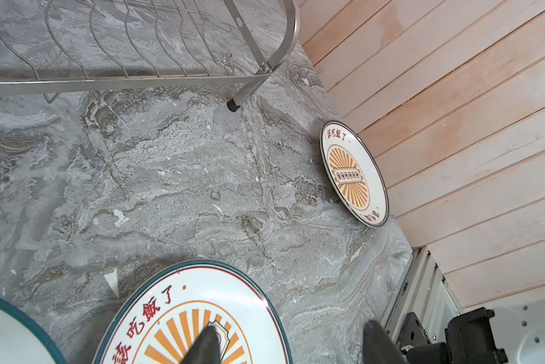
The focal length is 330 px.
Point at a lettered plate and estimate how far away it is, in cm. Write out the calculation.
Pixel: (351, 166)
Opposite edges: (328, 122), (380, 225)
Apparent size = √((380 − 328)² + (225 − 122)²) = 115 px
Physical size ≈ 19.3 cm
Depth = focal length × physical size / apparent size = 330 × 19.3 / 115 = 55.4 cm
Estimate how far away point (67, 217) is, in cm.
24.5
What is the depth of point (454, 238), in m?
0.69
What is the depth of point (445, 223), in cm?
69.7
